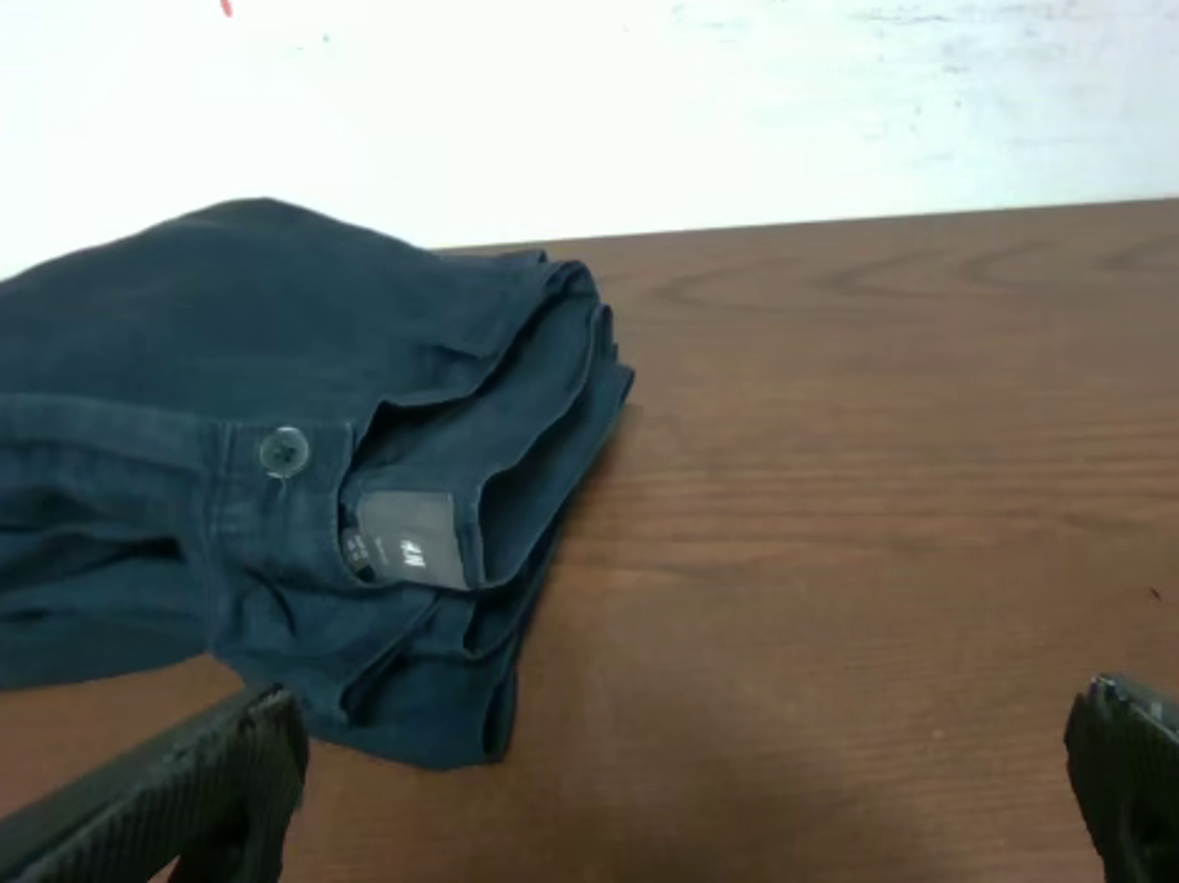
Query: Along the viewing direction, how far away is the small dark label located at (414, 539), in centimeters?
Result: 24.4
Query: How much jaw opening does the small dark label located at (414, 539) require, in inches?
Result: 1.3
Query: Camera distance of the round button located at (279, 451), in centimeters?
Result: 24.8
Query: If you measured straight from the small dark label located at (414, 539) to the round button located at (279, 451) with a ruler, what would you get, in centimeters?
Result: 5.1
